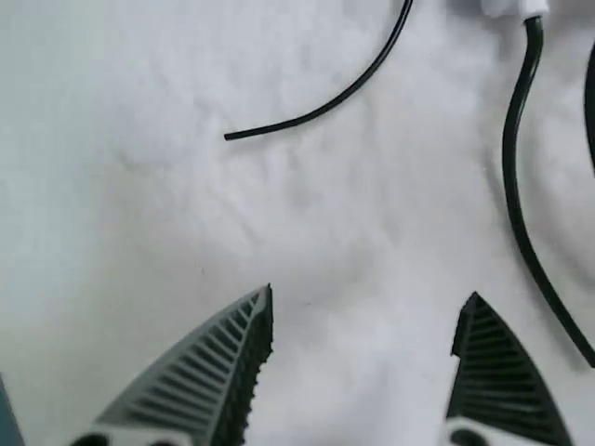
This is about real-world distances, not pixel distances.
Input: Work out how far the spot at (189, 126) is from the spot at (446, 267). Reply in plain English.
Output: Straight-line distance, the spot at (189, 126) to the spot at (446, 267): 11.2 cm.
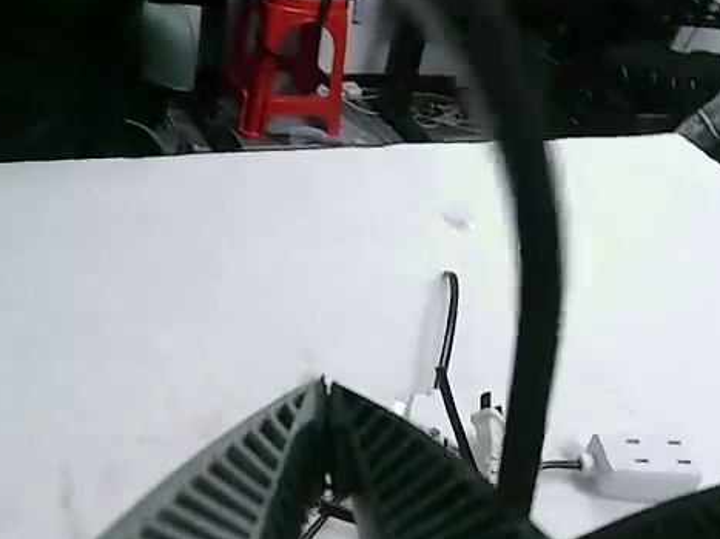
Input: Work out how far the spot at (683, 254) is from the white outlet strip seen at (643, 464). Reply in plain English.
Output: Straight-line distance, the spot at (683, 254) to the white outlet strip seen at (643, 464): 19.7 cm.
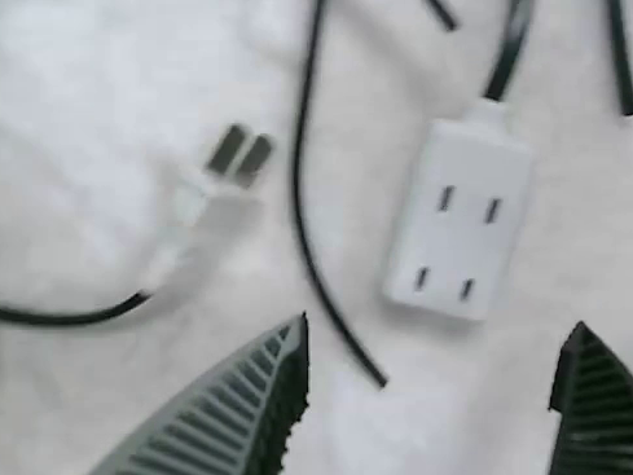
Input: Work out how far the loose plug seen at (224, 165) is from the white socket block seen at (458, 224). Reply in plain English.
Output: Straight-line distance, the loose plug seen at (224, 165) to the white socket block seen at (458, 224): 6.4 cm.
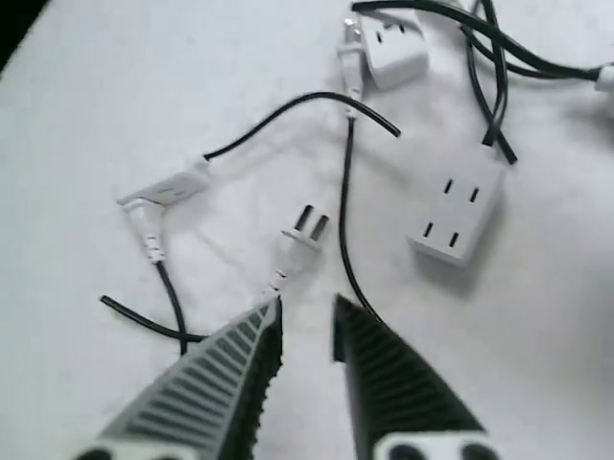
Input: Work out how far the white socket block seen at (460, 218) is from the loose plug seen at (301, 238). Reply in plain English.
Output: Straight-line distance, the white socket block seen at (460, 218) to the loose plug seen at (301, 238): 7.4 cm.
